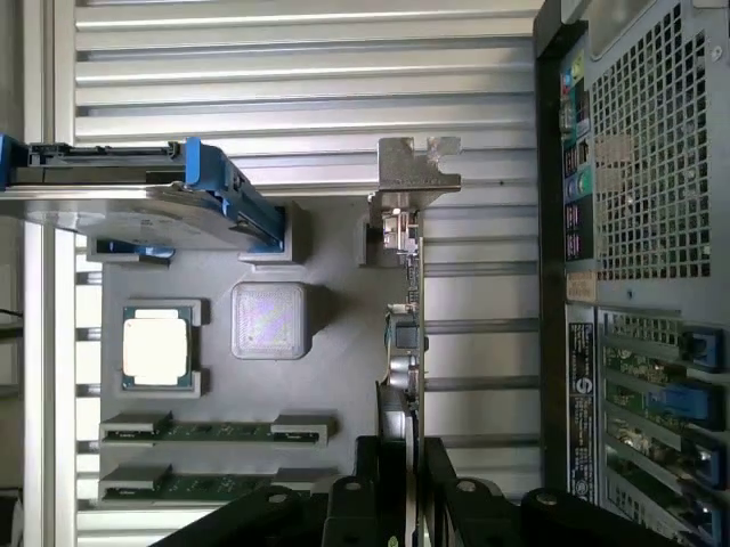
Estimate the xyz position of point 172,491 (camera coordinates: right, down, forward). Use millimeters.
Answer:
(-123, 138, 287)

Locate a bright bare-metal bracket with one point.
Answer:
[418, 170]

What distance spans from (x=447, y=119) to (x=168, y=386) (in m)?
0.264

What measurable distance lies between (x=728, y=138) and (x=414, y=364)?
5.42 inches

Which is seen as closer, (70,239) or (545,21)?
(545,21)

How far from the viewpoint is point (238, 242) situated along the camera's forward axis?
266 millimetres

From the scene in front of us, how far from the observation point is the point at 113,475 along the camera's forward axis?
0.288m

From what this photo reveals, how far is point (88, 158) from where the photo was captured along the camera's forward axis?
0.160 metres

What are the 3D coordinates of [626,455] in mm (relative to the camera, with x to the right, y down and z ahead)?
(152, 102, 257)

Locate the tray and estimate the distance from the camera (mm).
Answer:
[335, 342], 307 mm

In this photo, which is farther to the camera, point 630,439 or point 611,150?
point 630,439

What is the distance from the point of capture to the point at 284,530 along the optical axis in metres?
0.087

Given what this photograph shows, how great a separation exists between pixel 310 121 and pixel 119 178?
18.1 centimetres

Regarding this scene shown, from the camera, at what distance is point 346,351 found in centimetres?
30.7

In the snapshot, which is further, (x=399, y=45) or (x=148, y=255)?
(x=399, y=45)

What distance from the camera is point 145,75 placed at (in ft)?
1.052

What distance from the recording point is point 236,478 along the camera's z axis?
0.987ft

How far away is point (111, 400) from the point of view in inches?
12.06
